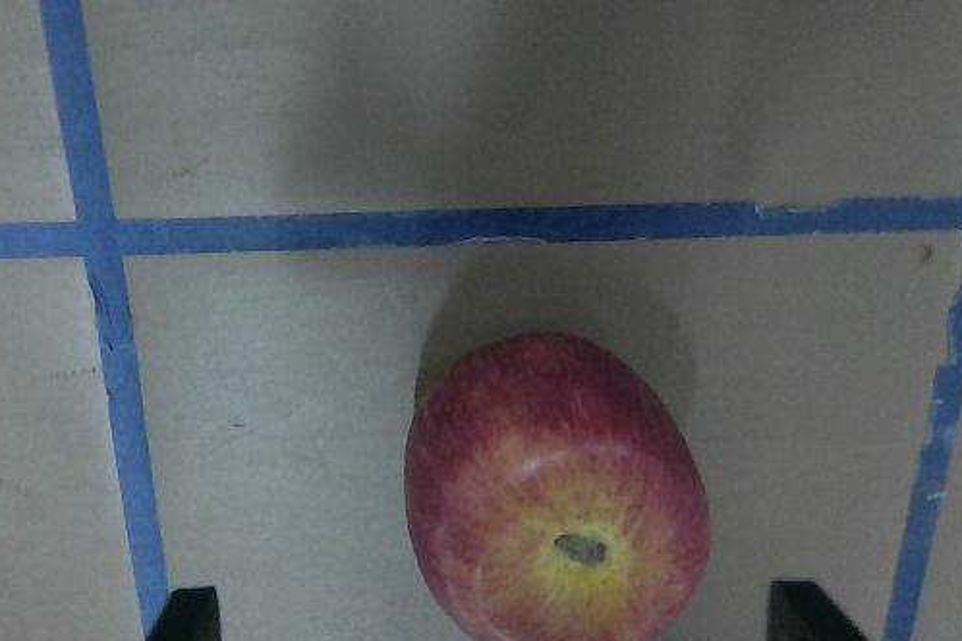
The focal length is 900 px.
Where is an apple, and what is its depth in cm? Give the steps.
Location: (557, 510)
Endpoints: (414, 546), (691, 454)
Span in the image = sqrt((691 - 414)^2 + (546 - 454)^2) = 292 px
Physical span: about 6.9 cm
Distance = focal length * physical span / span in the image = 900 * 6.9 / 292 = 21.3 cm
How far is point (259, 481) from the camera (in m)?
0.267
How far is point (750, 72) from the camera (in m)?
0.228
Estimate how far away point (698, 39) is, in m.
0.225
